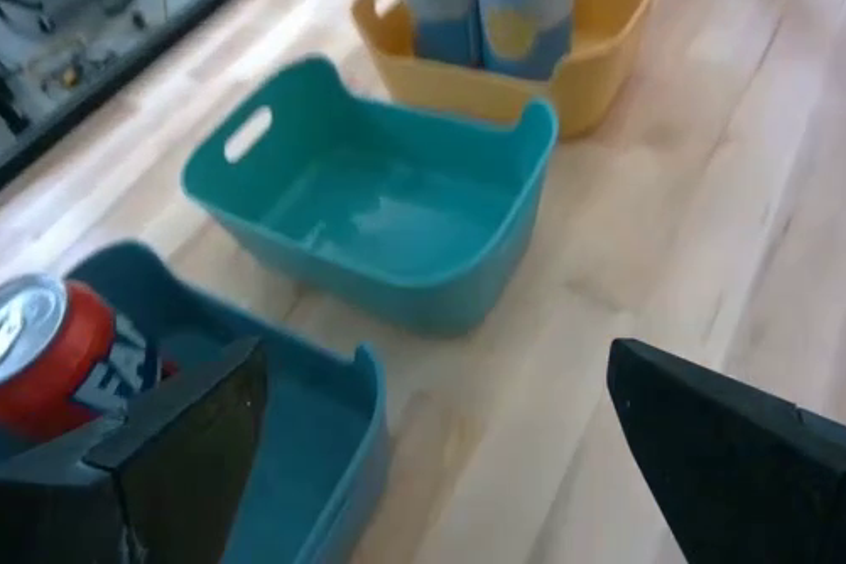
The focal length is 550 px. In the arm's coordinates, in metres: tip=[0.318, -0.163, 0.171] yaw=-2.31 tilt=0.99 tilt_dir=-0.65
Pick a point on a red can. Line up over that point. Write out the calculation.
Red can: at (48, 362)
Where the gripper would land: (471, 534)
Gap right in the image ≈ -0.159 m
Gap up in the image ≈ 0.047 m
Image right, in the arm's axes = (cos(yaw), sin(yaw)) = (cos(-2.31), sin(-2.31)) = (-0.674, -0.739)
Image up, in the arm's axes = (-sin(yaw), cos(yaw)) = (0.739, -0.674)
Move = gap right × image right + gap up × image up = -0.159 × (-0.674, -0.739) + 0.047 × (0.739, -0.674) = (0.142, 0.086) m
Target = tip + move = (0.318, -0.163) + (0.142, 0.086) = (0.460, -0.077) m
Distance to move = √(0.142² + 0.086²) = 0.166 m
Lined up to begin with (within 0.02 m)? 0.166 ≥ 0.02, so no
